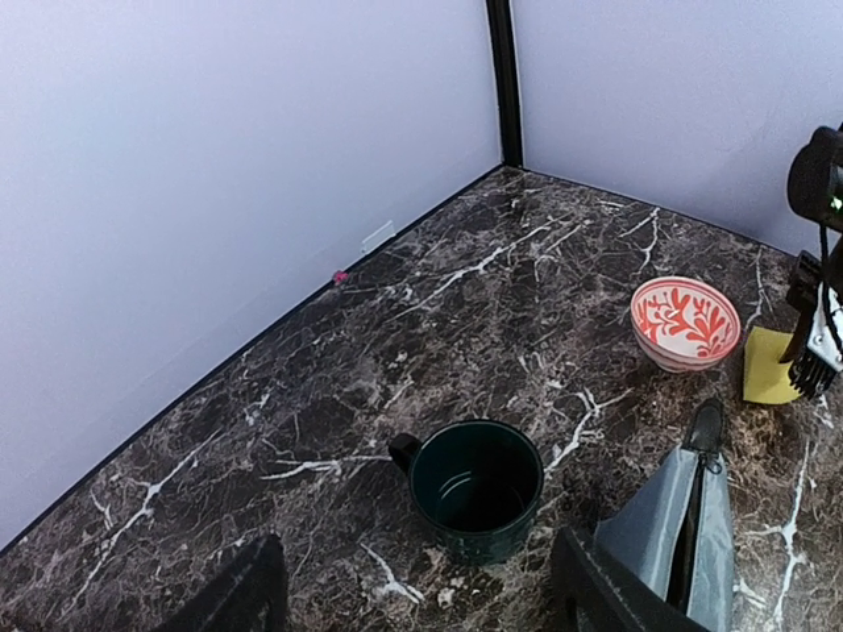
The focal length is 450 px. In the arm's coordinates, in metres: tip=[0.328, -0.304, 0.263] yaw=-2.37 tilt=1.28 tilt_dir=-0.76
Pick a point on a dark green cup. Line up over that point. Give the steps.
Dark green cup: at (476, 474)
Spot straight below the gripper: below the image
Error right in the image: about 0.011 m
Error up in the image: about 0.143 m
Image right, in the arm's axes = (cos(yaw), sin(yaw)) = (cos(-2.37), sin(-2.37)) = (-0.717, -0.697)
Image up, in the arm's axes = (-sin(yaw), cos(yaw)) = (0.697, -0.717)
Move = error right * image right + error up * image up = 0.011 * (-0.717, -0.697) + 0.143 * (0.697, -0.717) = (0.092, -0.110) m
Goal = tip + move = (0.328, -0.304) + (0.092, -0.110) = (0.420, -0.414) m
Distance to move = sqrt(0.092^2 + (-0.110)^2) = 0.143 m
Already lined up (within 0.02 m)? 0.143 >= 0.02, so no
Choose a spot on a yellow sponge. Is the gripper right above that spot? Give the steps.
Yellow sponge: at (765, 378)
Spot straight below the gripper: below the image
Error right in the image: about 0.295 m
Error up in the image: about 0.175 m
Image right, in the arm's axes = (cos(yaw), sin(yaw)) = (cos(-2.37), sin(-2.37)) = (-0.717, -0.697)
Image up, in the arm's axes = (-sin(yaw), cos(yaw)) = (0.697, -0.717)
Move = error right * image right + error up * image up = 0.295 * (-0.717, -0.697) + 0.175 * (0.697, -0.717) = (-0.090, -0.331) m
Goal = tip + move = (0.328, -0.304) + (-0.090, -0.331) = (0.238, -0.635) m
Distance to move = sqrt((-0.090)^2 + (-0.331)^2) = 0.343 m
Lined up (within 0.02 m)? 0.343 >= 0.02, so no
